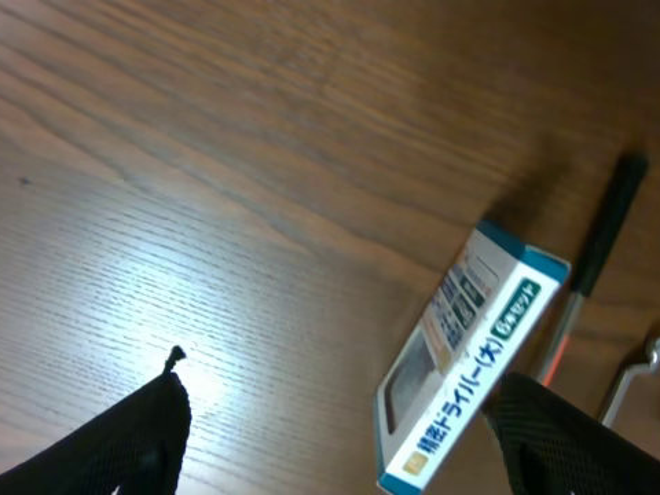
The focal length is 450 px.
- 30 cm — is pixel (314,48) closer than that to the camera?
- Yep
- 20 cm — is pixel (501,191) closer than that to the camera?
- Nope
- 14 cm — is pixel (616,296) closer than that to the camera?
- Nope
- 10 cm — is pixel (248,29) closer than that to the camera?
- Nope
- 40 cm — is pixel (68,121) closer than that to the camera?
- Yep
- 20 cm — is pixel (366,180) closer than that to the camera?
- Nope
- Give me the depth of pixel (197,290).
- About 26.4 cm
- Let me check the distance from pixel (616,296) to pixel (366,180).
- About 17.1 cm
